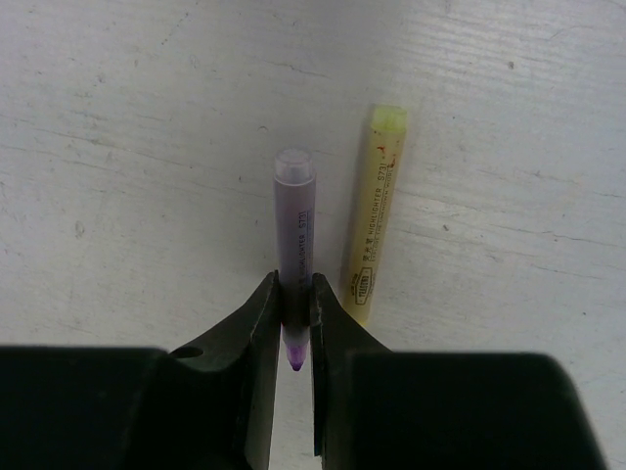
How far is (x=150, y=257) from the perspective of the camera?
160 millimetres

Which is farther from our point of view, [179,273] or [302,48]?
[179,273]

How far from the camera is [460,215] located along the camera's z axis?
0.135 m

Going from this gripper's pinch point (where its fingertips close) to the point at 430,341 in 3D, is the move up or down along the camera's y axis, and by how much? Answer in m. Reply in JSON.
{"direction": "down", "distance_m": 0.027}

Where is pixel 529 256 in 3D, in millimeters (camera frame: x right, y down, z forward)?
(79, 6, 140)

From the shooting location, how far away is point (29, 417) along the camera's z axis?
0.102 feet

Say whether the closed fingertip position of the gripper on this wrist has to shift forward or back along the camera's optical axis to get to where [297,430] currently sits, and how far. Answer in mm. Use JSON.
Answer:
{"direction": "forward", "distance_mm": 55}

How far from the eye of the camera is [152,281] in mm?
167

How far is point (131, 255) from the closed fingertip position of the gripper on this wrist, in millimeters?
72

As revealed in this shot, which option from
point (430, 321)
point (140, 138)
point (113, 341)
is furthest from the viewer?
point (113, 341)

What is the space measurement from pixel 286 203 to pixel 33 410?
0.262ft

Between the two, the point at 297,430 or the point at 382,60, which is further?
the point at 297,430

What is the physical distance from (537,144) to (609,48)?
0.030 meters

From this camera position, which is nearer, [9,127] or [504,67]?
[504,67]

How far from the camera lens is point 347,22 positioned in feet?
0.363

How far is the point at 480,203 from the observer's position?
132mm

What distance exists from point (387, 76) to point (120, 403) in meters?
0.113

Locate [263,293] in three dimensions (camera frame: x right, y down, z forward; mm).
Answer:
(-16, 16, 121)

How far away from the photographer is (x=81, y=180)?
14.6 centimetres

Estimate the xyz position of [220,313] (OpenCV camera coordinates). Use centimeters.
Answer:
(-4.1, 3.3, 17.1)

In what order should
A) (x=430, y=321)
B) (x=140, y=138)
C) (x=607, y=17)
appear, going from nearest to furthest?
(x=607, y=17) → (x=140, y=138) → (x=430, y=321)

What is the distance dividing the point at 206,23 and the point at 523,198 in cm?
11.7

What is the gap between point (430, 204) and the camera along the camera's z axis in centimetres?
13.4

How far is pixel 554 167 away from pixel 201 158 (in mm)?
119

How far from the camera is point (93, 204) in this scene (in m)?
0.151

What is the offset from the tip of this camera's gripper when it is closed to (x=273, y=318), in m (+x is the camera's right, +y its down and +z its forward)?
(-0.005, 0.006, -0.040)

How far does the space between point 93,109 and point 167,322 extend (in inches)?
3.76
